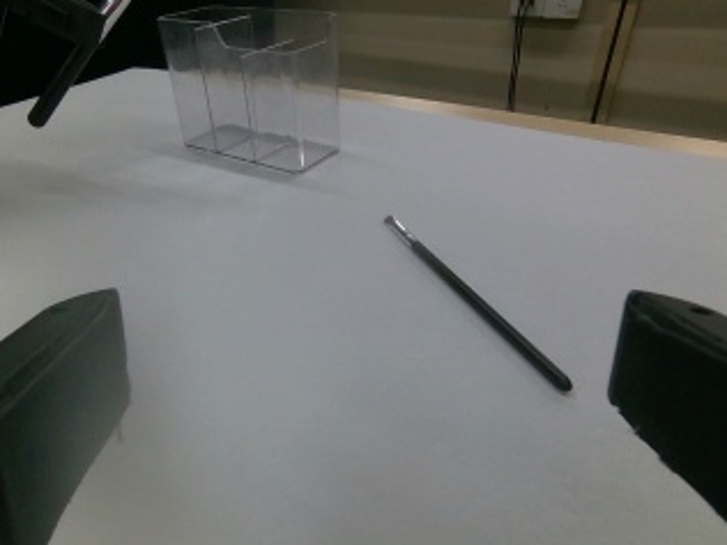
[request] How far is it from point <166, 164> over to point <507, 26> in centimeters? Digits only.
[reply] 128.1
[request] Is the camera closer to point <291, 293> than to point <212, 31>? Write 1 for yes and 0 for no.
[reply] 1
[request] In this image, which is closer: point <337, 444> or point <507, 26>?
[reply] point <337, 444>
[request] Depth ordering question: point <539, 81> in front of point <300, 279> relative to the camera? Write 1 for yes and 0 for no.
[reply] 0
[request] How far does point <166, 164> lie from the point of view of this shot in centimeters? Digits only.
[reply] 38.7
